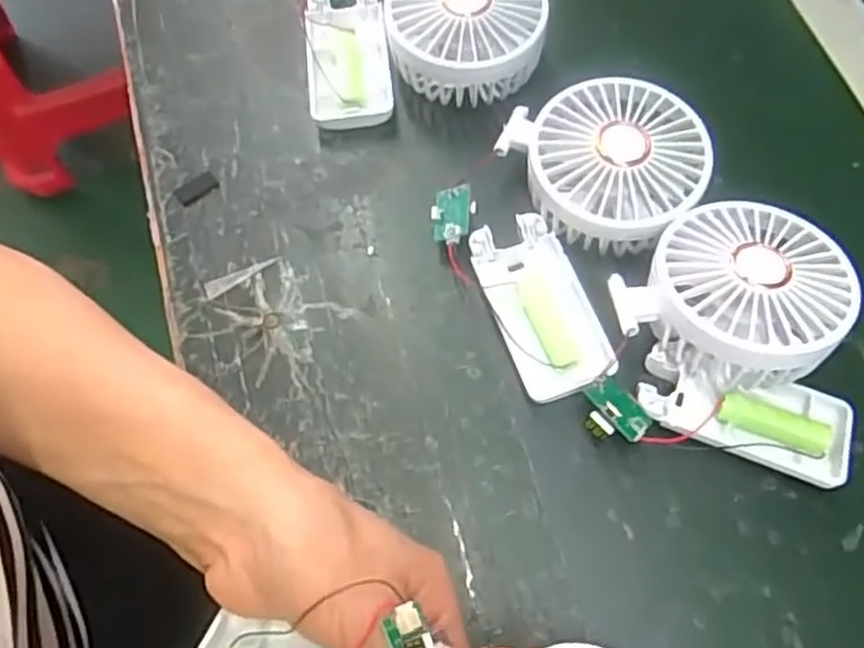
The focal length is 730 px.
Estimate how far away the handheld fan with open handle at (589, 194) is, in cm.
36.2
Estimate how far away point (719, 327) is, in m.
0.307
